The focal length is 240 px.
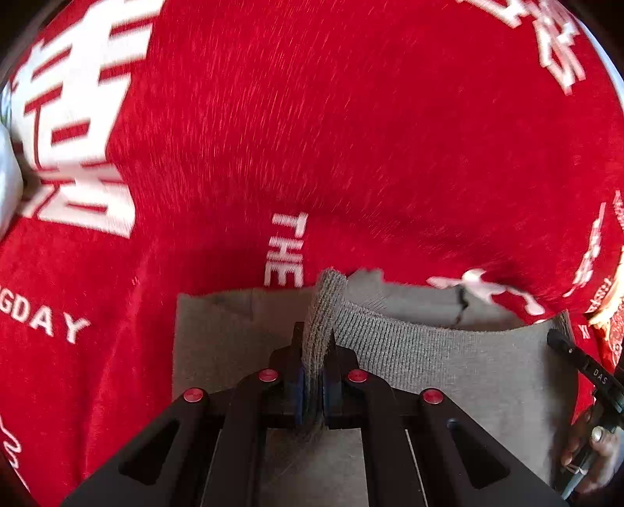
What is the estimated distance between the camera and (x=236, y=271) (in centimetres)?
20.2

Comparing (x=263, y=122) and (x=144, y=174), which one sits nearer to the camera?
(x=263, y=122)

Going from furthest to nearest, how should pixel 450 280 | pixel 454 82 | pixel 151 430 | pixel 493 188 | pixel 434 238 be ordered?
1. pixel 450 280
2. pixel 434 238
3. pixel 493 188
4. pixel 454 82
5. pixel 151 430

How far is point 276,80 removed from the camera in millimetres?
124

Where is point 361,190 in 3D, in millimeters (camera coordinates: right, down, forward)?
(35, -57, 174)

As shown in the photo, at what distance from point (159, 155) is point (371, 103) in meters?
0.164

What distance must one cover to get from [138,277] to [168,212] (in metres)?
0.072

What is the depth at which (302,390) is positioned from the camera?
7.7cm

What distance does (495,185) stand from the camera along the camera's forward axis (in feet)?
0.518

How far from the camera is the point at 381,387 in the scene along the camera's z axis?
0.241 feet

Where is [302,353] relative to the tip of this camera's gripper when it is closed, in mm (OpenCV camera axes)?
(-5, 2, -34)

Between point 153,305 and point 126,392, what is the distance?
7.8cm

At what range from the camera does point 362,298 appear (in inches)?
7.38

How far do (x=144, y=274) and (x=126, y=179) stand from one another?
0.096 m

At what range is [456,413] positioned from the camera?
0.056m

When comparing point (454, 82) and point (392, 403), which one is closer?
point (392, 403)

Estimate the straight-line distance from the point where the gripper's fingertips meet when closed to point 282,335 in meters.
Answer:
0.025

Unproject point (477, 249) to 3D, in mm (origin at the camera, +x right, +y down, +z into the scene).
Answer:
(171, -18, 211)

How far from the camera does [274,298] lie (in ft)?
0.568

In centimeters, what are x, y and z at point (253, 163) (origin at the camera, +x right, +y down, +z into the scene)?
(-4.4, -7.4, 15.7)

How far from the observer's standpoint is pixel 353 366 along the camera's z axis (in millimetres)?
89

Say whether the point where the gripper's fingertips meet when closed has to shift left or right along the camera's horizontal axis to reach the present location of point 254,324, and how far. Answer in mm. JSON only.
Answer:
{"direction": "left", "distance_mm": 37}

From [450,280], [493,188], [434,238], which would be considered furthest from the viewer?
[450,280]

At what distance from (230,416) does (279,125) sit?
0.525 feet

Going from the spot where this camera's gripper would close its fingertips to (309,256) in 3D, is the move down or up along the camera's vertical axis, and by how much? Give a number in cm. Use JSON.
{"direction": "up", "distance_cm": 4.4}

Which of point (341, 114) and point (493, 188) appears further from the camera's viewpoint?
point (493, 188)

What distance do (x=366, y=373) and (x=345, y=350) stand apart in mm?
18
